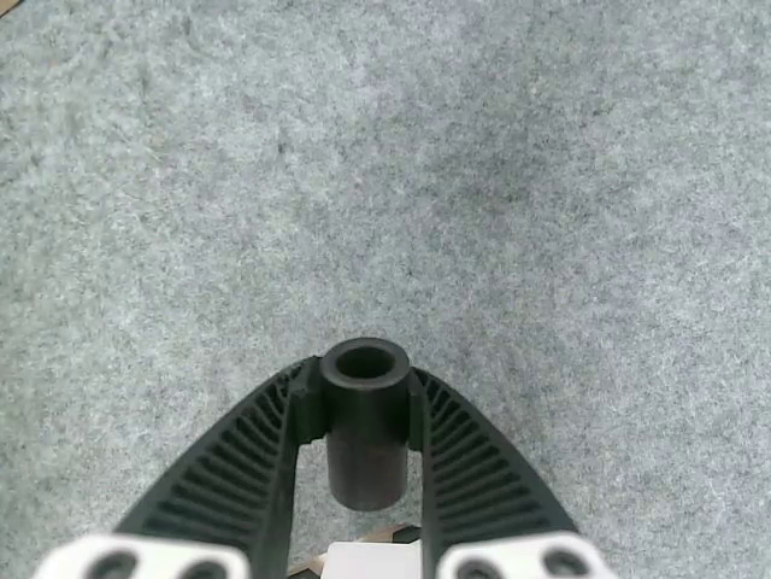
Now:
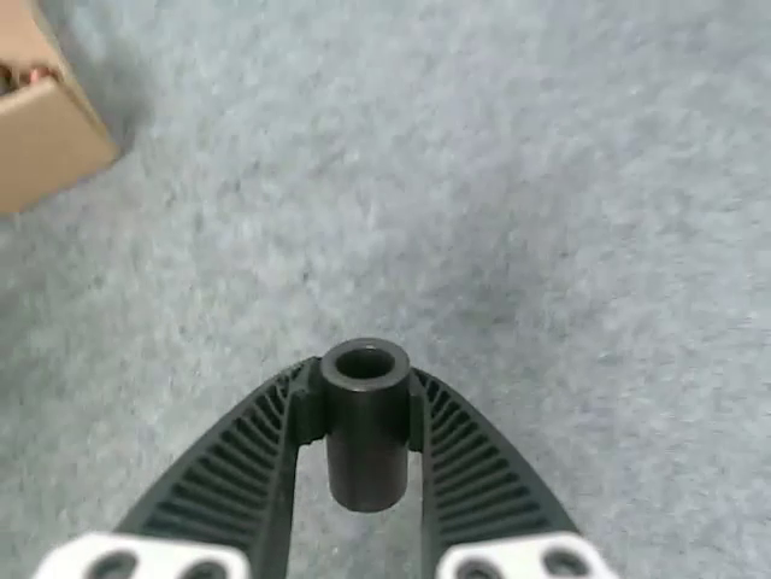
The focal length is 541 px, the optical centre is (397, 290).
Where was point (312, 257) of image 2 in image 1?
[288, 123]
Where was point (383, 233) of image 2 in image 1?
[374, 88]
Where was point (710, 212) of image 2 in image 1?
out of view
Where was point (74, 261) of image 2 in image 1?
[5, 134]
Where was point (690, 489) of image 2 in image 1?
[709, 381]
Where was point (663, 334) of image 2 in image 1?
[704, 211]
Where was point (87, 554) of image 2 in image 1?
on the gripper
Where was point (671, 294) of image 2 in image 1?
[721, 161]
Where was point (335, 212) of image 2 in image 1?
[313, 61]
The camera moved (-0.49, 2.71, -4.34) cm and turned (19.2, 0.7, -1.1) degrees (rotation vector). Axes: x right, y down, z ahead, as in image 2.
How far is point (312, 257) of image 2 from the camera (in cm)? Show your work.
In image 1: (288, 123)
Lens distortion: small
With the camera's turn undone = (288, 123) rotated by (-19.2, -0.7, 1.1) degrees = (287, 307)
Shift in y = 307 - 257 = 50 px
Pixels from centre = 307 - 290 = 17 px
Depth = (focal length * move down - pixels from centre * move ahead) / shift = (541 * 2.71 - 17 * (-4.34)) / 50 = (1466.11 - (-73.78)) / 50 = 1539.89 / 50 = 30.8 cm
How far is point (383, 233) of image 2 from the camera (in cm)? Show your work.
In image 1: (374, 88)
Lens distortion: small
With the camera's turn undone = (374, 88) rotated by (-19.2, -0.7, 1.1) degrees = (371, 277)
Shift in y = 277 - 233 = 44 px
Pixels from centre = 277 - 290 = -13 px
Depth = (focal length * move down - pixels from centre * move ahead) / shift = (541 * 2.71 - (-13) * (-4.34)) / 44 = (1466.11 - 56.42) / 44 = 1409.69 / 44 = 32.0 cm
